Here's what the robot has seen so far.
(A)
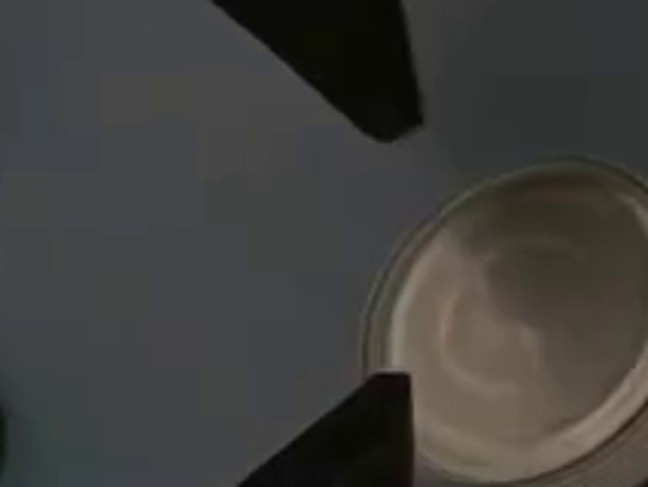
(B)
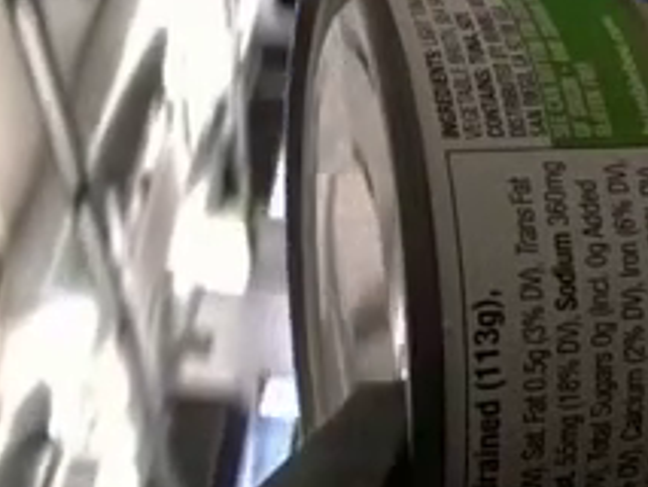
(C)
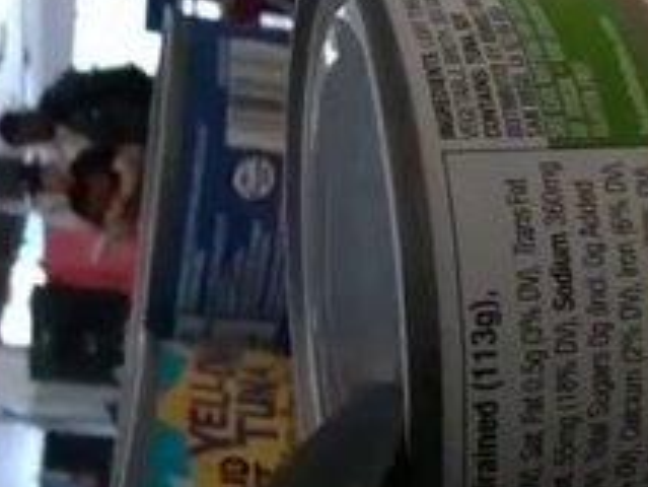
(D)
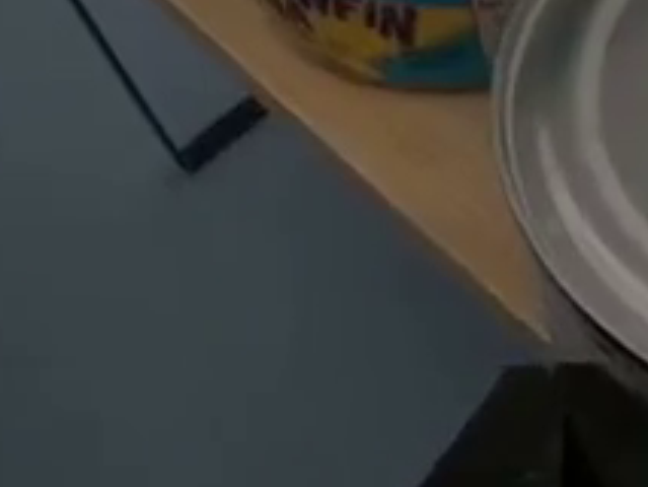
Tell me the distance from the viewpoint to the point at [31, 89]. 16.0 in
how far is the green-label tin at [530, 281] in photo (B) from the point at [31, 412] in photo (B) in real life 178.8 in
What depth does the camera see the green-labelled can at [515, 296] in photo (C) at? 3.5 in
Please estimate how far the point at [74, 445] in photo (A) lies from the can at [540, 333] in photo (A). 7.5 in
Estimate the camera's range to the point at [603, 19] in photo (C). 3.9 in
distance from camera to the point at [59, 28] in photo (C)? 162.0 in
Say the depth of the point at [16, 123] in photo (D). 15.6 in
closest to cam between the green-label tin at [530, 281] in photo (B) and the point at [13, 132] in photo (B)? The green-label tin at [530, 281] in photo (B)
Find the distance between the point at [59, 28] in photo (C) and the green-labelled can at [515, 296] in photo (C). 167.4 in
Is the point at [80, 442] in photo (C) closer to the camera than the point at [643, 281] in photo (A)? No
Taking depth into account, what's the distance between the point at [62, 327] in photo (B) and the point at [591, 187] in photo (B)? 181.9 in
